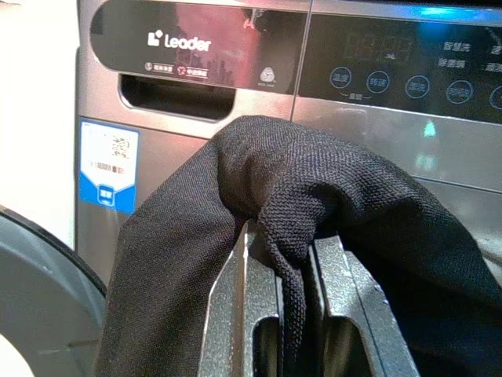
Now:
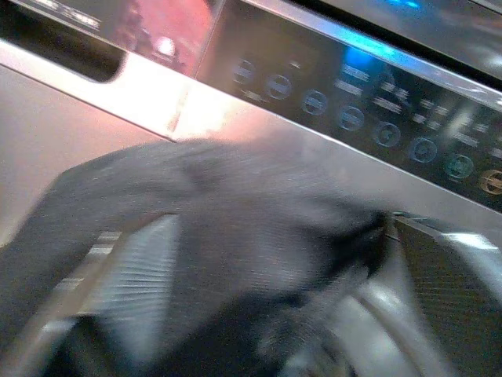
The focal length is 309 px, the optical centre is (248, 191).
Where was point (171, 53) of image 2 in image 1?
[272, 79]
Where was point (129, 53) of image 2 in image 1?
[236, 89]
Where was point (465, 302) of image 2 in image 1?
on the gripper
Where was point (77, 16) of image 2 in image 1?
[188, 71]
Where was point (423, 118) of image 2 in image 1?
out of view
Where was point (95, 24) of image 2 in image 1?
[203, 74]
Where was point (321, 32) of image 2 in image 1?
[411, 19]
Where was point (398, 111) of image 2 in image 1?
out of view
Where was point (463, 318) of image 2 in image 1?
on the gripper
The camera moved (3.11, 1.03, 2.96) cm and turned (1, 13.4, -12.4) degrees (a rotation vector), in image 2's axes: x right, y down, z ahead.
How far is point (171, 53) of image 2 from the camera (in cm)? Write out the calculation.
In image 1: (272, 79)
Lens distortion: small
Corrected for the turn = (272, 79) rotated by (-1, -13.4, 12.4) degrees = (223, 85)
Disparity in x = 223 - 171 = 52 px
Pixels from centre = 223 - 248 = -25 px
Depth = (focal length * move right - pixels from centre * move ahead) / disparity = (309 * 3.11 - (-25) * 2.96) / 52 = (960.99 - (-74)) / 52 = 1034.99 / 52 = 19.9 cm
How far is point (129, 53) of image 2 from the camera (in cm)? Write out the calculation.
In image 1: (236, 89)
Lens distortion: small
Corrected for the turn = (236, 89) rotated by (-1, -13.4, 12.4) degrees = (185, 84)
Disparity in x = 185 - 129 = 56 px
Pixels from centre = 185 - 248 = -63 px
Depth = (focal length * move right - pixels from centre * move ahead) / disparity = (309 * 3.11 - (-63) * 2.96) / 56 = (960.99 - (-186.48)) / 56 = 1147.47 / 56 = 20.5 cm
